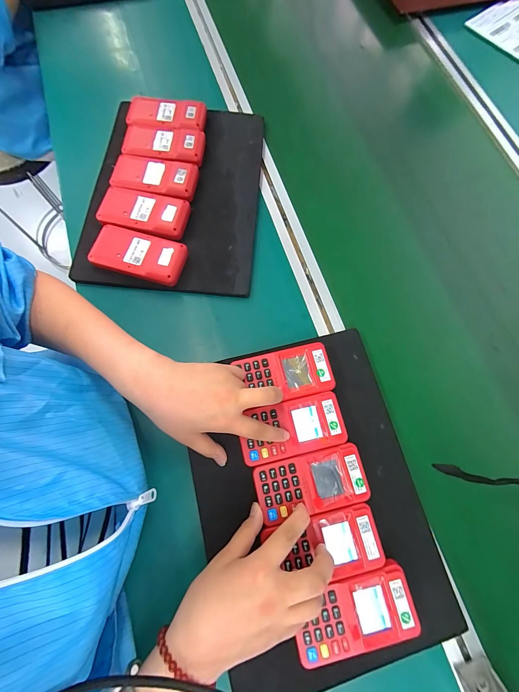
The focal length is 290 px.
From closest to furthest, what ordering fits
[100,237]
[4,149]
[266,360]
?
[266,360] → [100,237] → [4,149]

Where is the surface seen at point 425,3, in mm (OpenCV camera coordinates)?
(318, -653, 544)

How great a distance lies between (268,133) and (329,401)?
18.70 inches

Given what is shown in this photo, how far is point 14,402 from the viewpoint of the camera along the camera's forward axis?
0.699 feet

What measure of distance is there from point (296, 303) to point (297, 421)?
0.542ft

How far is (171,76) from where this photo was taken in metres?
0.636

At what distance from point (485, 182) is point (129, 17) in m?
0.750

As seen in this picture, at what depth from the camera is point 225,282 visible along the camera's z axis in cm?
39.8

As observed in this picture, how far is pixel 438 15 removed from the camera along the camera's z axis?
55.8 cm

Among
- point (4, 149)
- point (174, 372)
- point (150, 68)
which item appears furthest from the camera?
point (4, 149)

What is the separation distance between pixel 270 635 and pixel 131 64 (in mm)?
963

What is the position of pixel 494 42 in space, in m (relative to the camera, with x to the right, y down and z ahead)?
(0.458, -0.590, 0.554)

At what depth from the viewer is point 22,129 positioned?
27.24 inches

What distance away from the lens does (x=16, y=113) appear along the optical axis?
66.5 centimetres

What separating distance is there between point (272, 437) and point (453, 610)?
26.3 centimetres

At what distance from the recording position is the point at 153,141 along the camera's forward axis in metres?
0.447

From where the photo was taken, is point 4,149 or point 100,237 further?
point 4,149

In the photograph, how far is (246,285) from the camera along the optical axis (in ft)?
1.323

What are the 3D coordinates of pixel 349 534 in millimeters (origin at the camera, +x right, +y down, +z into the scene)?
(94, 198, 300)

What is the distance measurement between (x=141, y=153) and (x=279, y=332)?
34.9cm

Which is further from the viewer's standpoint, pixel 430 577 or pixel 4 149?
pixel 4 149

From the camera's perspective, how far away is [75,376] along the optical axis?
0.284 metres

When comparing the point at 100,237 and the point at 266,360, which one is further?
the point at 100,237
